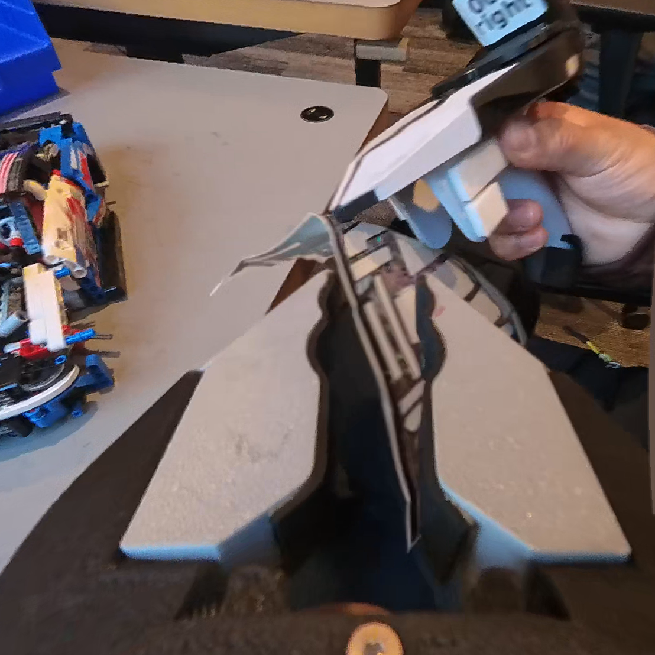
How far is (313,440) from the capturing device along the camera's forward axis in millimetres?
80

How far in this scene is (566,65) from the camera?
0.188m

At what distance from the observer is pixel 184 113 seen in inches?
20.65

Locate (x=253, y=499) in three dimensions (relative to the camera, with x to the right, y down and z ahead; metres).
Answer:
(-0.010, 0.025, 0.072)

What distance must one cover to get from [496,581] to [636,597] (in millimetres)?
17

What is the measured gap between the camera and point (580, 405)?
0.082m

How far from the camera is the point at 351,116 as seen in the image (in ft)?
1.629

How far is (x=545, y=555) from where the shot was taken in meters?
0.061

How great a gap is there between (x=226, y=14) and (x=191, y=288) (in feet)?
1.202

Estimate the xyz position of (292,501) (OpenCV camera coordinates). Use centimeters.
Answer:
(-0.4, 2.5, 7.1)

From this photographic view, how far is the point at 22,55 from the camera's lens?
51.6cm

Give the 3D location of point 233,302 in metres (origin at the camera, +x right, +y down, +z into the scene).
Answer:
(-0.062, -0.018, 0.342)

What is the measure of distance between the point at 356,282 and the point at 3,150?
0.364 metres

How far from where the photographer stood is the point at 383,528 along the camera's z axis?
9.42 inches

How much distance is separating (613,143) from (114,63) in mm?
610

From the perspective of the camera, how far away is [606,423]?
78mm
